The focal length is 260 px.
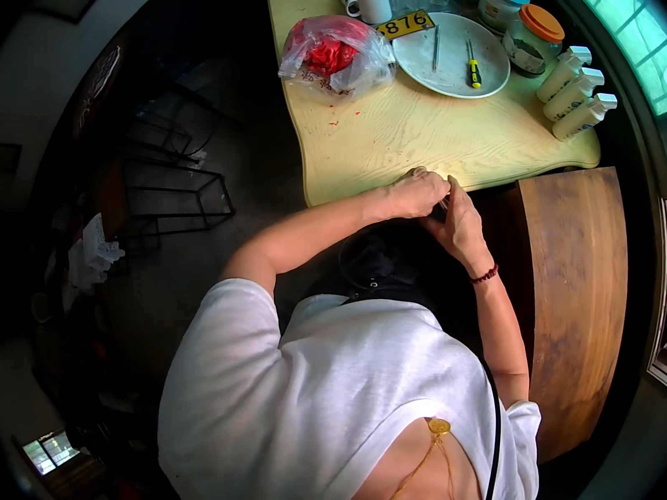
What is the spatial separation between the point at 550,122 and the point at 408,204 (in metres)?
0.543

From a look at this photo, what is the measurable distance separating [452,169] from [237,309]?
1.693 feet

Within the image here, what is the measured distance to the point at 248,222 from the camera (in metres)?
1.525

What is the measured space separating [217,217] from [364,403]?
1685 millimetres

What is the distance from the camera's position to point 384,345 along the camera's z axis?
8.67 inches

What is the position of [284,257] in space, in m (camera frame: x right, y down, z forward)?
(-0.065, 0.010, 0.340)

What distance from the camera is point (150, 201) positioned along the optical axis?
1704 millimetres

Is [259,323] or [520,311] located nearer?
[259,323]

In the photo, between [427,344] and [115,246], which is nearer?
[427,344]

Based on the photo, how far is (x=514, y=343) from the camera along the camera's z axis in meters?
0.290

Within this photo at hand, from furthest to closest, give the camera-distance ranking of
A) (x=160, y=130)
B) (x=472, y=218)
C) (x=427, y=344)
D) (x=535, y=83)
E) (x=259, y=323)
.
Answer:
(x=160, y=130)
(x=535, y=83)
(x=472, y=218)
(x=427, y=344)
(x=259, y=323)

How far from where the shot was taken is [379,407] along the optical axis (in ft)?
0.547

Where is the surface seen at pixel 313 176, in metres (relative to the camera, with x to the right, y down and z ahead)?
(-0.048, -0.177, 0.601)

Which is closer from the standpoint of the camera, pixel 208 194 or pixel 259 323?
pixel 259 323

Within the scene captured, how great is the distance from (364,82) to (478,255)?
1.403 feet

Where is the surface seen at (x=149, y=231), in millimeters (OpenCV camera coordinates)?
(-1587, -155, 1795)

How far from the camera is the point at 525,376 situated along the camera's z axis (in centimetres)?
27.5

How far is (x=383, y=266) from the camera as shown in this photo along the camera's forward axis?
0.694 m

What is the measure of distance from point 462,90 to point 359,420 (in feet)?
2.208

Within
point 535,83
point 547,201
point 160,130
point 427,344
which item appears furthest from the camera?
point 160,130

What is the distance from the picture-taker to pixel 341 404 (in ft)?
0.540

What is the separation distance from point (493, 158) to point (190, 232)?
1.908m

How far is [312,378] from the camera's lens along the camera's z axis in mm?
179
